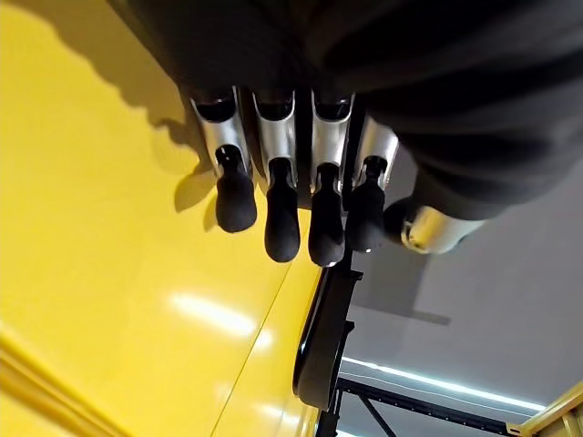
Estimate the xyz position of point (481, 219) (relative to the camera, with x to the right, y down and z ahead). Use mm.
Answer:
(46, -4, 71)

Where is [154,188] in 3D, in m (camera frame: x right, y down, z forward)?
(-0.042, -0.014, 0.084)

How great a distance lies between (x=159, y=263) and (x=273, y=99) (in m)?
0.06

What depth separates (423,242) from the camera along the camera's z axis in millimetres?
85

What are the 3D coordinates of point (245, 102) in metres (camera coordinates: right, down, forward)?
(-0.017, -0.045, 0.096)

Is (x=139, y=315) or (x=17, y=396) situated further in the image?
(x=139, y=315)

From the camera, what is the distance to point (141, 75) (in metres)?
0.07

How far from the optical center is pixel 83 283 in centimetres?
7.0

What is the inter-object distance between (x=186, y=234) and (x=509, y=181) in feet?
0.31

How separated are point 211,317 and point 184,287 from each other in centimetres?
3.0

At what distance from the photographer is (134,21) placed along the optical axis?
2.44 inches

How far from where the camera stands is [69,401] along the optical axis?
73 millimetres

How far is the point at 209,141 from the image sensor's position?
0.10m

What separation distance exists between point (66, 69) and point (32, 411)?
0.08 metres

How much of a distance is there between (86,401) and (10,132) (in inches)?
2.72

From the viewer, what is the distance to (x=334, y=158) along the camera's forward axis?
105 mm

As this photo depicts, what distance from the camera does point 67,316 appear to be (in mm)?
67

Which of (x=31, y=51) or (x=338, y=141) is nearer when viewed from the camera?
(x=31, y=51)

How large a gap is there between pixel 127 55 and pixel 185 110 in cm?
2.3

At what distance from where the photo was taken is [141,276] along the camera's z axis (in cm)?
8.6

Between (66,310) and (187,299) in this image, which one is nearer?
(66,310)
